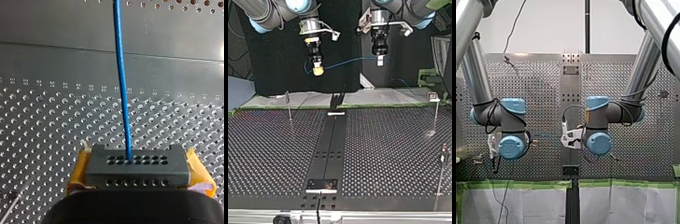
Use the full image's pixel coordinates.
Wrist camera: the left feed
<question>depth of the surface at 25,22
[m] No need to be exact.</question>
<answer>Approximately 0.42 m.</answer>
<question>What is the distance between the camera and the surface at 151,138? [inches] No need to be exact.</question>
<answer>Roughly 18 in from the viewpoint.</answer>
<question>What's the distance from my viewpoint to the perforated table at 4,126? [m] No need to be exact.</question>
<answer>Around 0.47 m.</answer>
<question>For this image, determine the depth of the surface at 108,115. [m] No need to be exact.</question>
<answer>I'd estimate 0.45 m.</answer>
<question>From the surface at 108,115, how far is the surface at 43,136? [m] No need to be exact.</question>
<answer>0.11 m or so.</answer>
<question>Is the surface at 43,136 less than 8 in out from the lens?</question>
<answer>No</answer>
